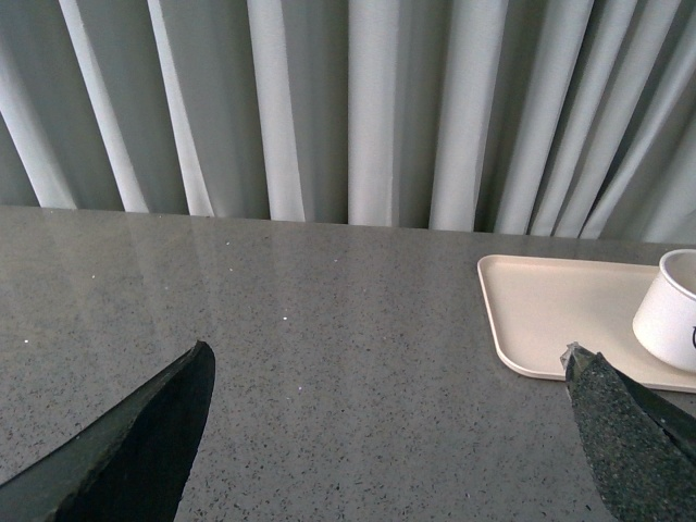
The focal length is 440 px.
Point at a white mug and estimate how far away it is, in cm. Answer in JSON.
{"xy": [673, 315], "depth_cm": 38.0}
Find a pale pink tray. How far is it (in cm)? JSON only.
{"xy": [544, 315], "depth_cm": 49.8}
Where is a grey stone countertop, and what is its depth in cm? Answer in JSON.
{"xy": [273, 273], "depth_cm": 57.1}
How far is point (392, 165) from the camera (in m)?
0.637
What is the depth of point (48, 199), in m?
0.736
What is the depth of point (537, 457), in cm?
34.1
